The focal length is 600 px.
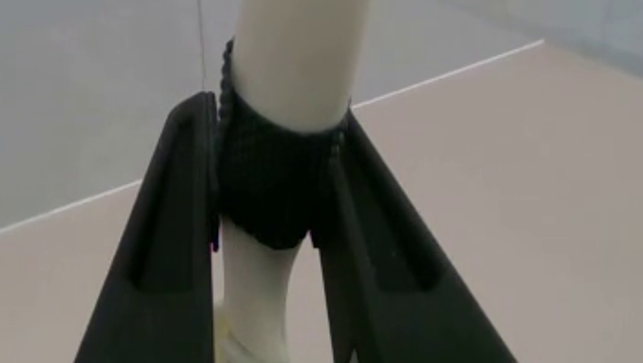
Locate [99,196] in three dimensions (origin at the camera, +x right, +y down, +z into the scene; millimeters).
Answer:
(-214, 15, 552)

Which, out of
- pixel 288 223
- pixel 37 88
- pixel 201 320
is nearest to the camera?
pixel 201 320

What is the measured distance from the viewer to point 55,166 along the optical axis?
508mm

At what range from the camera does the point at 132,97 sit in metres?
0.52

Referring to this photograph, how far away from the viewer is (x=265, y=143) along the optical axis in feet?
0.32

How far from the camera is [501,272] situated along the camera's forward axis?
1.650ft

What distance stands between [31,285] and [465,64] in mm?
571

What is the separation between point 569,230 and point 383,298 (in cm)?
51.2

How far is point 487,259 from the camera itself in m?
0.51

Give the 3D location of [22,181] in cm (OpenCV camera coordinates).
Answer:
(-26.4, 0.1, 49.4)

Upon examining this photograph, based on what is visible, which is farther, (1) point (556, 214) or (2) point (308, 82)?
(1) point (556, 214)

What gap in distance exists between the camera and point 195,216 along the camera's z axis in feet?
0.30

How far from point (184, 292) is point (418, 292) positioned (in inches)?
1.24

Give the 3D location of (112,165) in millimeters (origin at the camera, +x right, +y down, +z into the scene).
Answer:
(-199, -15, 545)

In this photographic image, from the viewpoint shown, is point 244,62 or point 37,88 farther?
point 37,88

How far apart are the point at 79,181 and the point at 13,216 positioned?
0.217 feet

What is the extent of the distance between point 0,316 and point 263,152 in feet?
1.41

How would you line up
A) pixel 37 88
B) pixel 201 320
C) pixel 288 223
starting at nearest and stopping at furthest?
pixel 201 320 → pixel 288 223 → pixel 37 88

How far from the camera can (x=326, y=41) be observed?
9.0cm

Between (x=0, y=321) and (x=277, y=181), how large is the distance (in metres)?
0.42

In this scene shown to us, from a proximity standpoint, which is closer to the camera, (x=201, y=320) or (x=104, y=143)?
(x=201, y=320)

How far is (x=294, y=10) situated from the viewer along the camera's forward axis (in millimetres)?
87

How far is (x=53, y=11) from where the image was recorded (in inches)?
17.08
